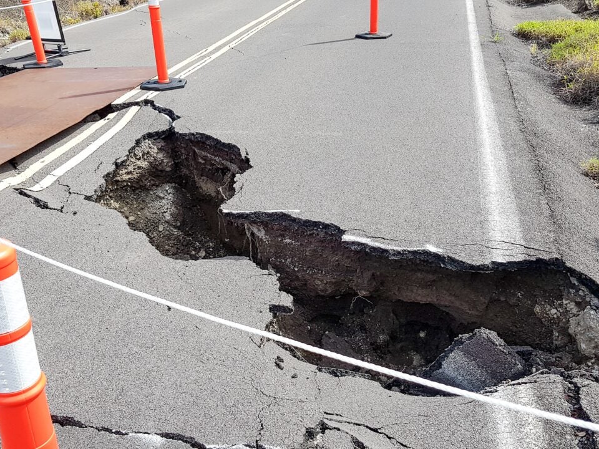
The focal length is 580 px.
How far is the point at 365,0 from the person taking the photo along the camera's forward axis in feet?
45.3

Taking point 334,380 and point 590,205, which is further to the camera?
point 590,205

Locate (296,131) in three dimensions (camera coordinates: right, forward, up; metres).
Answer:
(-0.03, 5.95, 0.96)

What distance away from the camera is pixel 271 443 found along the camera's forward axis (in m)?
2.61

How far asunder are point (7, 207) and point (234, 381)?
9.05 ft

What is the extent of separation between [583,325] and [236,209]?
250cm

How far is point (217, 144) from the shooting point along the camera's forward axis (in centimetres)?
554

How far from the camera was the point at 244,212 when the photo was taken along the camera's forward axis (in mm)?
4368

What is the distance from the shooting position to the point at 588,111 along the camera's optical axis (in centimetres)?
660

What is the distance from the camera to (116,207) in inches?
195

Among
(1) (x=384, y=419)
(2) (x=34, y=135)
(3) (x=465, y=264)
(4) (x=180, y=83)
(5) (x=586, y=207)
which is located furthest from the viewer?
(4) (x=180, y=83)

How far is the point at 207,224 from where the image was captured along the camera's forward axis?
533 cm

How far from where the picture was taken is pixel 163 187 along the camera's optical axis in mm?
5443

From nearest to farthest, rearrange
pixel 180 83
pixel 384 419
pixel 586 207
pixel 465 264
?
pixel 384 419 < pixel 465 264 < pixel 586 207 < pixel 180 83

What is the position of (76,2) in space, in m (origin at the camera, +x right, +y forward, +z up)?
(-5.67, 14.86, 5.66)

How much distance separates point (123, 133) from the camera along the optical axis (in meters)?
5.90

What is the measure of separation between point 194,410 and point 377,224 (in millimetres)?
1936

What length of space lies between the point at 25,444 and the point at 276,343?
1466 mm

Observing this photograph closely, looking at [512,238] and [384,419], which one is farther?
[512,238]

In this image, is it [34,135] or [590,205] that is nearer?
[590,205]

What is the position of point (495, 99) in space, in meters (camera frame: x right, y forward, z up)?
(2.31, 6.77, 1.48)

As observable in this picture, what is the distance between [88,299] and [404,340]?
216cm

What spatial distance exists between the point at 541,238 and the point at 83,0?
46.4 ft
